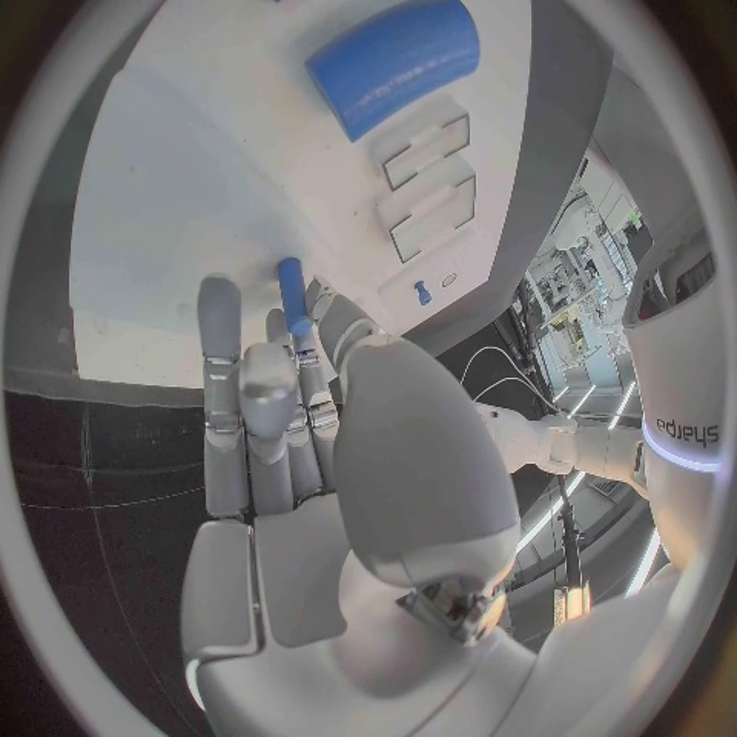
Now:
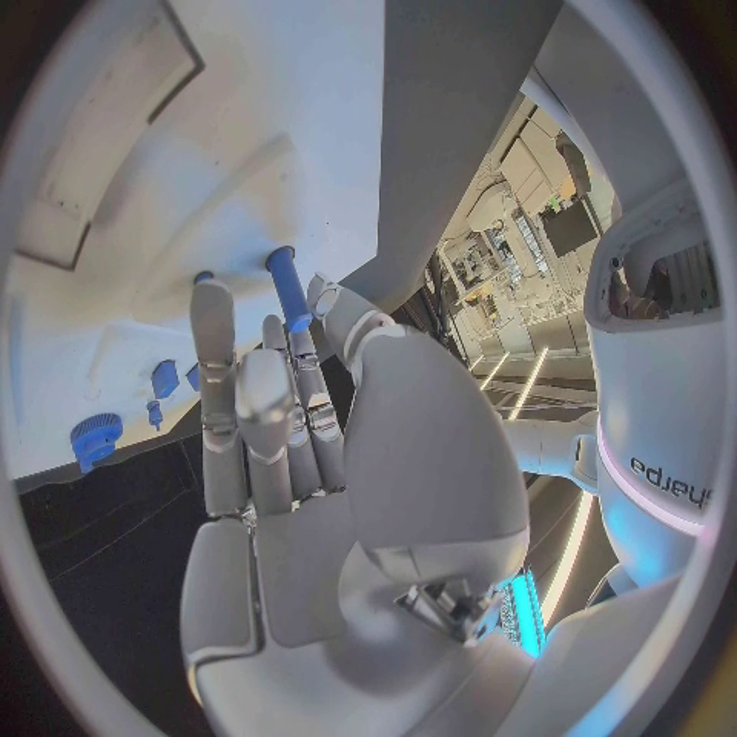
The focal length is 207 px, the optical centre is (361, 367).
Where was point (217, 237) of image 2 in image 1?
[432, 265]
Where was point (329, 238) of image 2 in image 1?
[469, 270]
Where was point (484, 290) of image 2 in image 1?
[570, 314]
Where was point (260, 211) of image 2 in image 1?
[450, 256]
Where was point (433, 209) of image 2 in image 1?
[525, 249]
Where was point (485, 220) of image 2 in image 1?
[570, 237]
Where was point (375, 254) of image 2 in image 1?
[487, 279]
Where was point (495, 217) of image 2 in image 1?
[579, 234]
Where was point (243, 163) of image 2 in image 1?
[454, 236]
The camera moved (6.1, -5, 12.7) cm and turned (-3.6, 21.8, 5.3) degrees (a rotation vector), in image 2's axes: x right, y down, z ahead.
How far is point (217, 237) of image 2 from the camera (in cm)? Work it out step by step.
Match in image 1: (432, 265)
Lens distortion: too large to triangulate
Depth by eye ~ 8.3 cm
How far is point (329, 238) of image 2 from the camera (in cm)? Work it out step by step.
Match in image 1: (469, 270)
Lens distortion: too large to triangulate
Depth by eye ~ 15.3 cm
